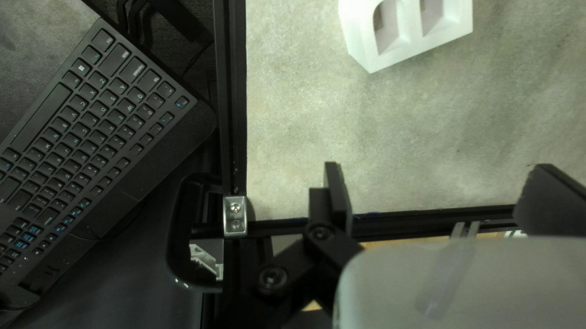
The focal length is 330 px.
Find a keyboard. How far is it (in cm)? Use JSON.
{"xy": [113, 103], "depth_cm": 37.7}
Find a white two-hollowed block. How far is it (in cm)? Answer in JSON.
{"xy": [393, 31], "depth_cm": 19.7}
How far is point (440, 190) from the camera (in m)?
0.317
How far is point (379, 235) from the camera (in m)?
0.308
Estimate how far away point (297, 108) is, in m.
0.242
